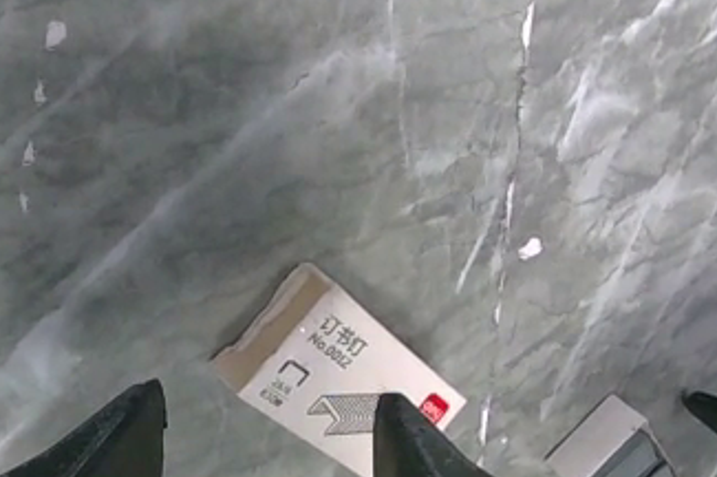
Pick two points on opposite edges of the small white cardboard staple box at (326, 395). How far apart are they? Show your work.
Actual size ~ 3.0 cm
Edge pixels: (293, 433), (386, 329)
Apparent size = sqrt((386 - 293)**2 + (433 - 329)**2) = 140 px
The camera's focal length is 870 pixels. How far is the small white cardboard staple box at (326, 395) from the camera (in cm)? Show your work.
Depth = focal length * actual size / apparent size = 870 * 3.0 / 140 = 18.6 cm
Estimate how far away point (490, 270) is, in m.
0.215
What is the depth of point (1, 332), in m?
0.162
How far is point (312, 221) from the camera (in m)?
0.184
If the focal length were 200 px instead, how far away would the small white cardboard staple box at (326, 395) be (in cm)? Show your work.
Depth = focal length * actual size / apparent size = 200 * 3.0 / 140 = 4.3 cm
